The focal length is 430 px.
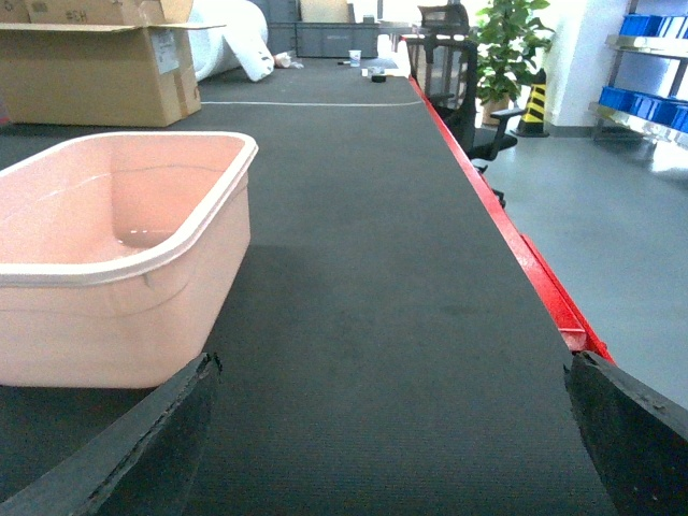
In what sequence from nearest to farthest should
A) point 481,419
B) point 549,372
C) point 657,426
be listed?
1. point 657,426
2. point 481,419
3. point 549,372

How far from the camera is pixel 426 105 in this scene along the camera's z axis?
4.880 feet

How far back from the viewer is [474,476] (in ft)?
1.030

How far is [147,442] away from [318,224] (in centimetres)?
60.2

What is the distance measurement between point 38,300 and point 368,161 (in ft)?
2.421

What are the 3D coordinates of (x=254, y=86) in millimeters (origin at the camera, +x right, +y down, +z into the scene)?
(-419, -787, 1851)

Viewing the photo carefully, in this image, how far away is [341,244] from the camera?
1.993 feet

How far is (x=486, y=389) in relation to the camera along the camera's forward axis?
378 mm

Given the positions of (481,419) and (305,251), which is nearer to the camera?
(481,419)

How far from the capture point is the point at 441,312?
18.61 inches

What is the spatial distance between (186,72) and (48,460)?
1.247 meters

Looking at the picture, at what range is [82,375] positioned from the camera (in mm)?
347

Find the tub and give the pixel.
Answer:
[108, 258]

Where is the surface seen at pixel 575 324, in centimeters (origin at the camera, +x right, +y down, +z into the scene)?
(24.6, 6.1, 47.1)

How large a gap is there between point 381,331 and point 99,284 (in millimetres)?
264

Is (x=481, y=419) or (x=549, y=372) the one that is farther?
(x=549, y=372)

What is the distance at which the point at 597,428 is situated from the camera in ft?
0.289

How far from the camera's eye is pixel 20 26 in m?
1.025
